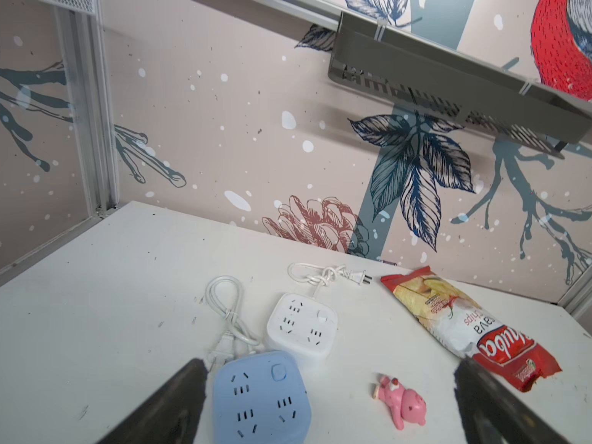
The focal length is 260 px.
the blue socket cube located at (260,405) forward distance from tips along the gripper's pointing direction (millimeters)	104
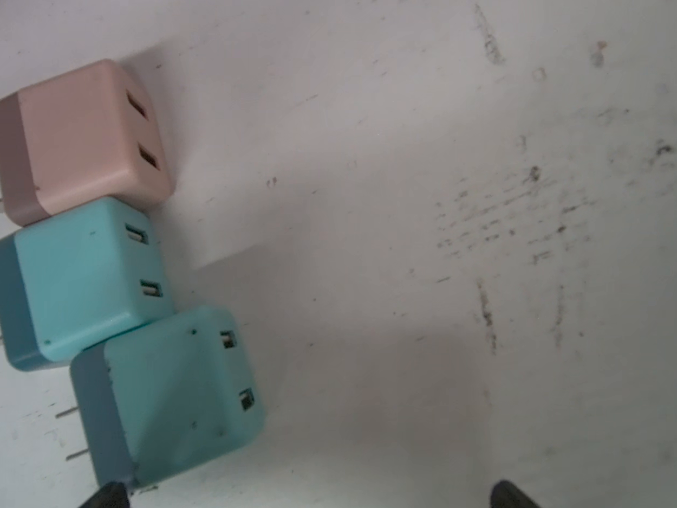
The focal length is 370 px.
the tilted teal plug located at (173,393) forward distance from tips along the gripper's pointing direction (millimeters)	18
